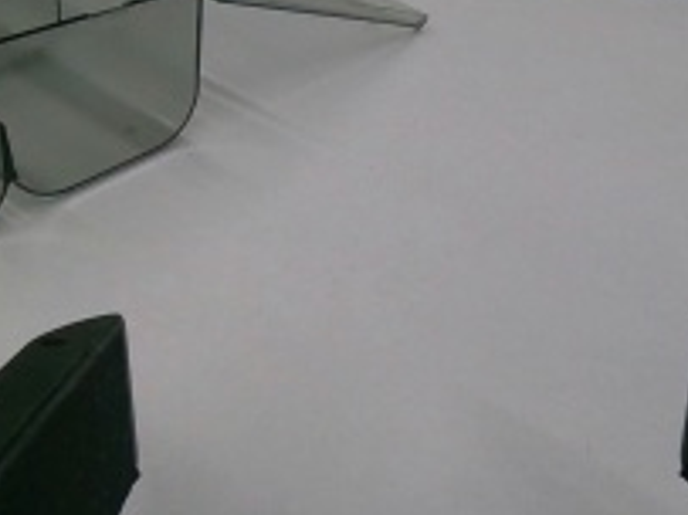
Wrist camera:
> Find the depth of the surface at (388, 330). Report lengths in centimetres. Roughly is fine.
17
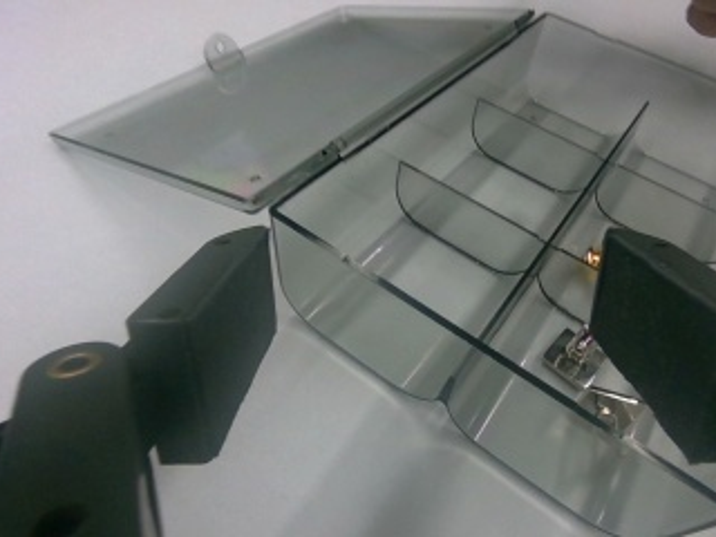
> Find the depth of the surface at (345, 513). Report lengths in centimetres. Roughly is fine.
12
